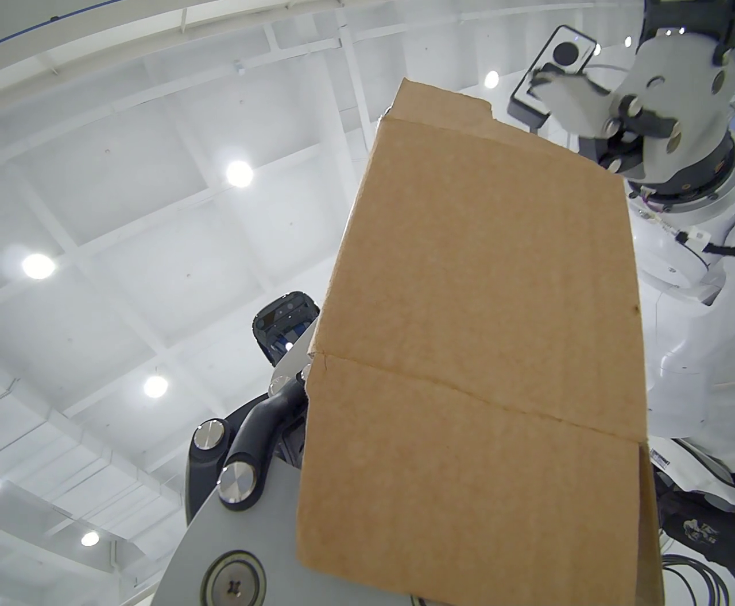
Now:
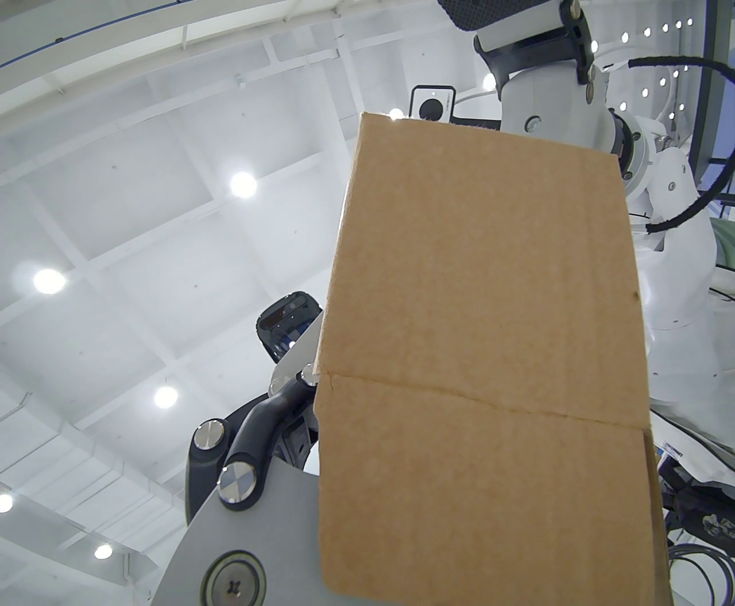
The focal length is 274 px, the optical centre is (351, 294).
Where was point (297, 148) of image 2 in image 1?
[296, 139]
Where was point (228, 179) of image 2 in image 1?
[224, 168]
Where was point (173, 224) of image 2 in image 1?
[167, 211]
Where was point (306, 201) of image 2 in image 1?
[303, 193]
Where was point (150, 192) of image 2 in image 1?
[143, 178]
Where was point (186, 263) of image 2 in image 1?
[179, 251]
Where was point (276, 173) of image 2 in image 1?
[273, 163]
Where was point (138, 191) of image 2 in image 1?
[131, 176]
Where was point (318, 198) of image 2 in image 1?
[315, 190]
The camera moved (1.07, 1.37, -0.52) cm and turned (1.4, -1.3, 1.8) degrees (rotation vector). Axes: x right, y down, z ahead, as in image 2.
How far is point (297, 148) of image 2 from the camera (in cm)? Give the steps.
In image 1: (296, 139)
Lens distortion: small
Without the rotation = (296, 139) rotated by (-1.4, 1.3, -1.8) degrees = (298, 150)
Parallax in y = 150 − 148 = 2 px, too small to triangulate
Depth by eye ≈ 359.6 cm
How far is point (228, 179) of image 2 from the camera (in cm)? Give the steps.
In image 1: (224, 168)
Lens distortion: small
Without the rotation = (224, 168) rotated by (-1.4, 1.3, -1.8) degrees = (229, 181)
Parallax in y = 181 − 179 = 2 px, too small to triangulate
Depth by eye ≈ 345.8 cm
